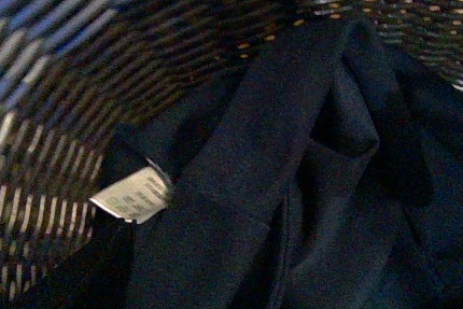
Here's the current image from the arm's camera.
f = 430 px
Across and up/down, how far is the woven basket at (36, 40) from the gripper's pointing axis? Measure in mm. 87 mm to the left, 22 mm up
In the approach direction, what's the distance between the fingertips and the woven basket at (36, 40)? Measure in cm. 6.9 cm
